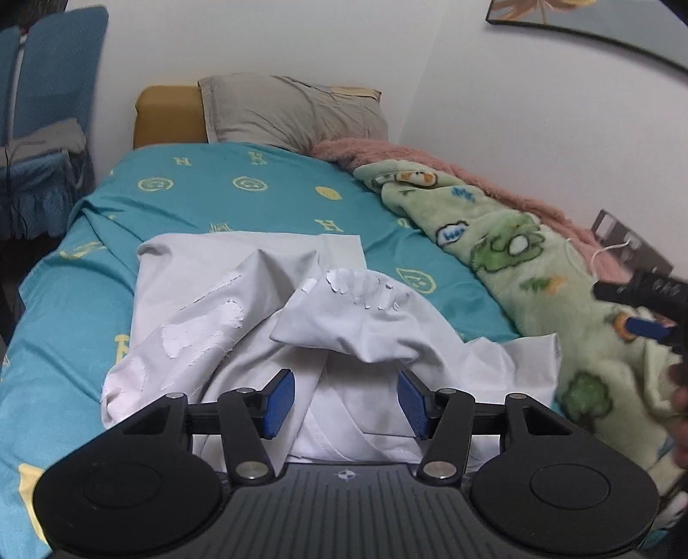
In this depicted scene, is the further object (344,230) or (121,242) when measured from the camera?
(344,230)

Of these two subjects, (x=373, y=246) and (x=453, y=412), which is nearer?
(x=453, y=412)

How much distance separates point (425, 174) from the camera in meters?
0.752

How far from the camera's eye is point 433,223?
675 mm

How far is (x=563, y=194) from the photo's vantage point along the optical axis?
729mm

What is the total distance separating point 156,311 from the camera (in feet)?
0.815

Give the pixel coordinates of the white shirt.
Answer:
(266,327)

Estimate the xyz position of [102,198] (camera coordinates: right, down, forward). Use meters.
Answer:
(-0.416, -0.173, 0.408)

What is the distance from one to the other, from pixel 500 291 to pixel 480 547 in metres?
0.553

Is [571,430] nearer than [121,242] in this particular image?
Yes

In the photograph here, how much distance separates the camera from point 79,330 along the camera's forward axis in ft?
0.763

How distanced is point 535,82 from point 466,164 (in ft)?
1.372

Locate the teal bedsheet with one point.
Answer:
(207,189)

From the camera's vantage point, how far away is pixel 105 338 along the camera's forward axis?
9.39 inches

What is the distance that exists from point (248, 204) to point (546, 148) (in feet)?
2.812

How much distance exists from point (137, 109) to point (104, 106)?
207mm

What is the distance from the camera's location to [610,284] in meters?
0.210

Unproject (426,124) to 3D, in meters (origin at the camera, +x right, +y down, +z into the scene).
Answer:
(0.336, -0.750, 1.193)

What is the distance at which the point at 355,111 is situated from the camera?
3.344 ft
